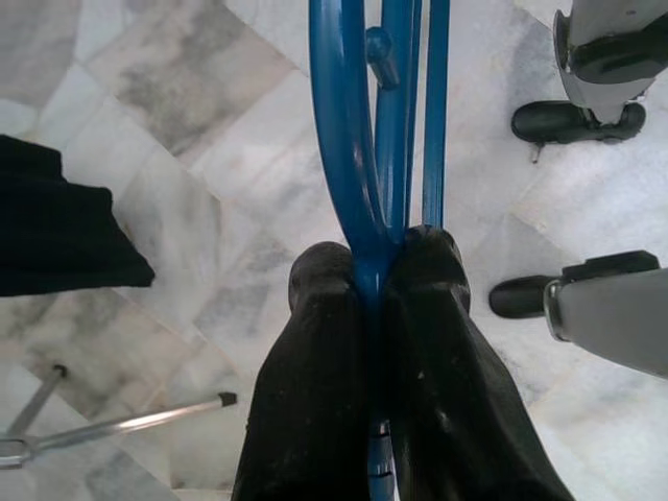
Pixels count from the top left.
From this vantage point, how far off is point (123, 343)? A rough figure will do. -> Maybe 92 cm.
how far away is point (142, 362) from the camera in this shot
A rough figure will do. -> I'd estimate 91 cm.
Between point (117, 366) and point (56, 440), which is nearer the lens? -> I'd say point (56, 440).
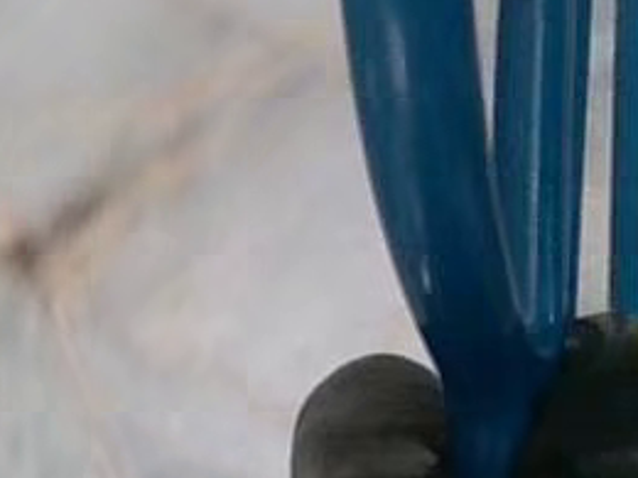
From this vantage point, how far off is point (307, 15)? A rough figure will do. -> Maybe 67 cm.
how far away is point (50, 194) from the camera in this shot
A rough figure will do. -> I'd estimate 73 cm.
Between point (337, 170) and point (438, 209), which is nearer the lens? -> I'd say point (438, 209).
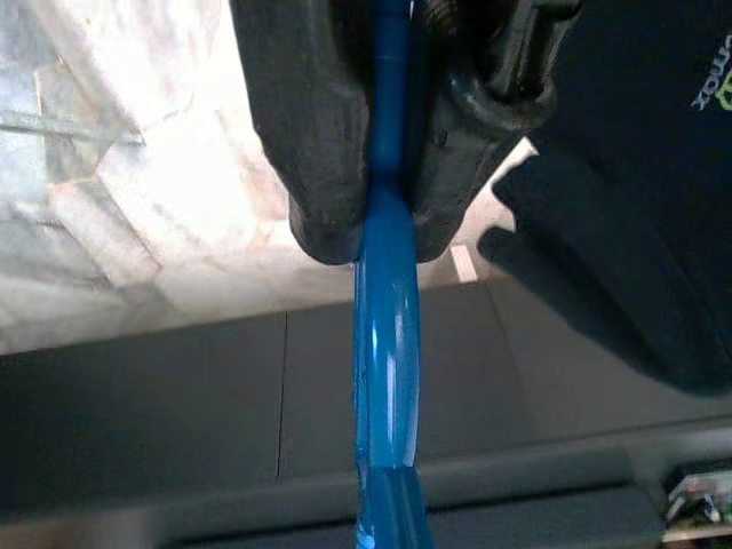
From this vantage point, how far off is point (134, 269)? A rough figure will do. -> Maybe 104 cm.
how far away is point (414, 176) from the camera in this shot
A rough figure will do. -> I'd estimate 7 cm.
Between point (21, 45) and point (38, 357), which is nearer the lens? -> I'd say point (21, 45).
